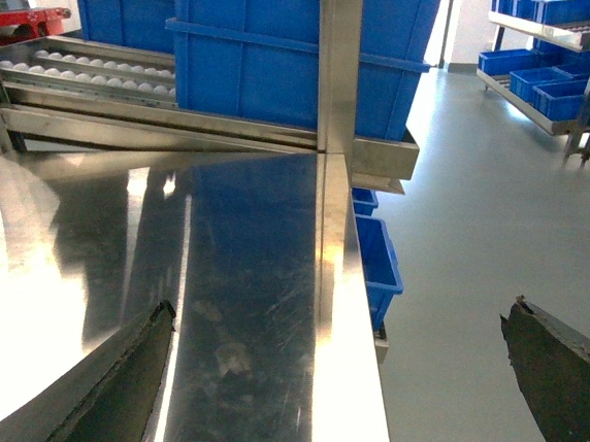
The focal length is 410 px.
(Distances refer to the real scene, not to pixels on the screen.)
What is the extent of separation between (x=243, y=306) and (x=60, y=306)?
17.7 centimetres

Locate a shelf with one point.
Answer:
(548, 30)

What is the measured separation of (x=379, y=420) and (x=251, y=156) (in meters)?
0.531

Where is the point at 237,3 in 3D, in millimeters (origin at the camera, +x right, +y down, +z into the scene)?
(-99, -377, 712)

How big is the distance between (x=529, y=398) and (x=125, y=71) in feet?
3.828

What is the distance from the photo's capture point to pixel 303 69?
751 millimetres

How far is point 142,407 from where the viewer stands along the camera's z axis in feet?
0.294

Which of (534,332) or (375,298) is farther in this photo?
(375,298)

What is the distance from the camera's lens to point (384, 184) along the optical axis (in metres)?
0.834

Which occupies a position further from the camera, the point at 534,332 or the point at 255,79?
the point at 255,79

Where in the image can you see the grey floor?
(477, 190)

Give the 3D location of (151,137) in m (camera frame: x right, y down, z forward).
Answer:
(-0.265, -0.154, 0.762)

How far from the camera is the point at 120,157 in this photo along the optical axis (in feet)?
2.408

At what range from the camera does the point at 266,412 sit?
305 millimetres

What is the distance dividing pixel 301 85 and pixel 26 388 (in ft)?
2.064

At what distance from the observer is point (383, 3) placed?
689 millimetres

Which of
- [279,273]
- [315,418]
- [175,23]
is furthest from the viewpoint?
[175,23]

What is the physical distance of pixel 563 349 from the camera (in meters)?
0.077

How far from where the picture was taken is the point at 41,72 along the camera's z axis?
960 mm
